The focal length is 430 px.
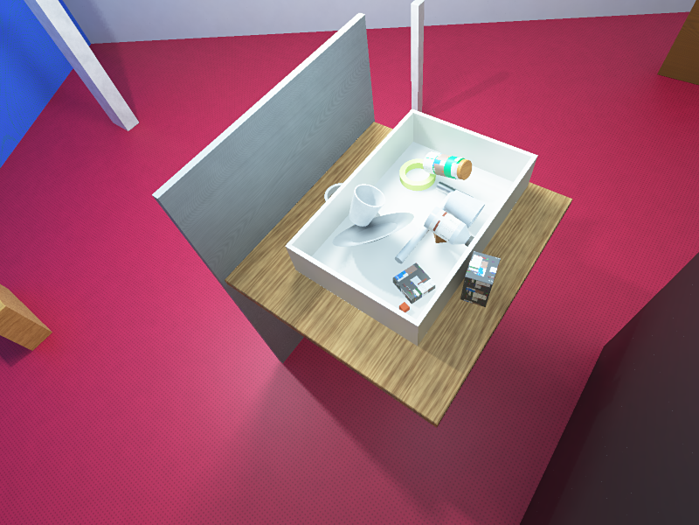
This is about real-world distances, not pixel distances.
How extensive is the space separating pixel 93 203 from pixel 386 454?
2.096m

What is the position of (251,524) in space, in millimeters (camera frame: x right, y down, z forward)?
(-343, 914, 1513)

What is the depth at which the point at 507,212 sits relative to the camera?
3.930 ft

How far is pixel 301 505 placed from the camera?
5.003ft

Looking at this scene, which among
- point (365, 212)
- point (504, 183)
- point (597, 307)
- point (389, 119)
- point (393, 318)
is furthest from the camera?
point (389, 119)

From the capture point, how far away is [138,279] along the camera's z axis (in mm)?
2138

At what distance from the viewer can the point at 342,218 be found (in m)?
1.272

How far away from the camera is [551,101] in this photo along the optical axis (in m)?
2.436

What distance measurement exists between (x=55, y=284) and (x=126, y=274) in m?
0.372

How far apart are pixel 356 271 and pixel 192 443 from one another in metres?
1.051

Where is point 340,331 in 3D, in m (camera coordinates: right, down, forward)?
(-0.023, 0.175, 1.102)

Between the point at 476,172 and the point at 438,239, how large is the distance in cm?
28.7

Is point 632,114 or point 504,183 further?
point 632,114

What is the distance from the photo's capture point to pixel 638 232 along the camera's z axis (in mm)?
1931

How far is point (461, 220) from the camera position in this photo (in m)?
1.174

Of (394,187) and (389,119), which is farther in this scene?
(389,119)

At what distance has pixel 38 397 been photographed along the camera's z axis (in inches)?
73.59

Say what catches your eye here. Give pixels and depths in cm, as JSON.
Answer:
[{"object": "plate", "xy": [373, 229], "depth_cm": 116.4}, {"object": "box", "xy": [413, 283], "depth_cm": 111.6}, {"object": "cup", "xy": [363, 210], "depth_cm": 114.2}]
